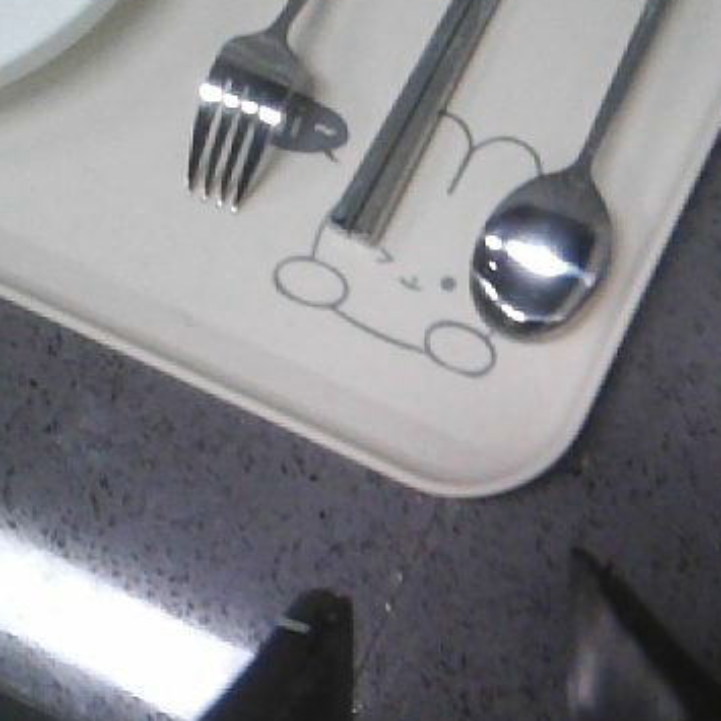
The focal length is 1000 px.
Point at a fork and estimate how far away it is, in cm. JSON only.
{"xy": [256, 78], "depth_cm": 28.6}
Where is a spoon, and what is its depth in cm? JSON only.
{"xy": [541, 260], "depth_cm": 27.5}
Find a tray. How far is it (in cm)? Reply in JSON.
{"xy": [39, 189], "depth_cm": 29.2}
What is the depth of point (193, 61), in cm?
30.0
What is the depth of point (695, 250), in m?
0.28
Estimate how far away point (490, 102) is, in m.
0.30
